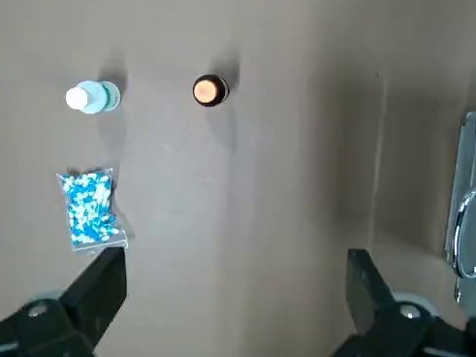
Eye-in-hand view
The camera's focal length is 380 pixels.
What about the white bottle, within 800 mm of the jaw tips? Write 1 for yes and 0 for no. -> 1
